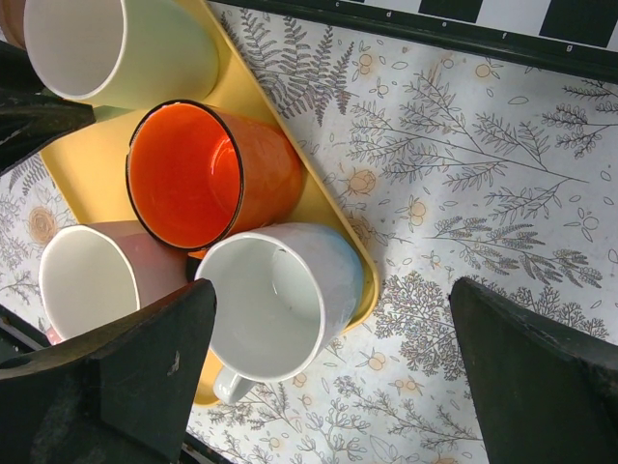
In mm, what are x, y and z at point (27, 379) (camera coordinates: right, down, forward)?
(-40, 21, 62)

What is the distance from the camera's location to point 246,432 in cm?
36.9

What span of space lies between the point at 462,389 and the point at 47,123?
33.5 cm

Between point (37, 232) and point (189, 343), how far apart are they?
0.403 m

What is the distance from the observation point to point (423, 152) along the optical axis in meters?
0.279

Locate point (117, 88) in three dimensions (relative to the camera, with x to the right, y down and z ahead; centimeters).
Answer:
(-11.3, -8.5, 25.3)

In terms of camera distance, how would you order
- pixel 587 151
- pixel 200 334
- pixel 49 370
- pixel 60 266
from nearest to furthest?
pixel 49 370
pixel 200 334
pixel 587 151
pixel 60 266

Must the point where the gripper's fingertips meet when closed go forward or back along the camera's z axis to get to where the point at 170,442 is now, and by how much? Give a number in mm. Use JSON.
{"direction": "back", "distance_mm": 38}

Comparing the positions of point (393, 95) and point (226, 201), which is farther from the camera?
point (226, 201)

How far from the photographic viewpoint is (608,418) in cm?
6.2

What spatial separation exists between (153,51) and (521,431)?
0.267m

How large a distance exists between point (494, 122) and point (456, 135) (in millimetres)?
25

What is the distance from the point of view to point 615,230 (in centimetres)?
23.9

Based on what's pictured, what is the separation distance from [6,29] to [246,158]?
335 mm

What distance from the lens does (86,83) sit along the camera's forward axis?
0.882ft

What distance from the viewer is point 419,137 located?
10.99 inches

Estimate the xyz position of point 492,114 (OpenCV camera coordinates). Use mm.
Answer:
(117, -75, 259)

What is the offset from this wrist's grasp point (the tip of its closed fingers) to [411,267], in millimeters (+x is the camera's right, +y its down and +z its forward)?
(64, 5, 143)

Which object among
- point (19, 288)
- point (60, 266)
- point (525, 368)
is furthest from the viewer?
point (19, 288)

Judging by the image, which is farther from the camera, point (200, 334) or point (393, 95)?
point (393, 95)

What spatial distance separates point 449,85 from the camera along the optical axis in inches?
10.53

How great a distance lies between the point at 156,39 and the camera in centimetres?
25.8

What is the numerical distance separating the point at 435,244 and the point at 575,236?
0.086m

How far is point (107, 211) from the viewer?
39.6cm

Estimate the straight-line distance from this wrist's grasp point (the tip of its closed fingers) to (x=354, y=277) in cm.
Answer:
13.0

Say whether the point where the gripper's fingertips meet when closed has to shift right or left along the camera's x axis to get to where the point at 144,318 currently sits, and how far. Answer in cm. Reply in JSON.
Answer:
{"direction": "left", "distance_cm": 4.9}

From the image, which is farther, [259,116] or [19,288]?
[19,288]
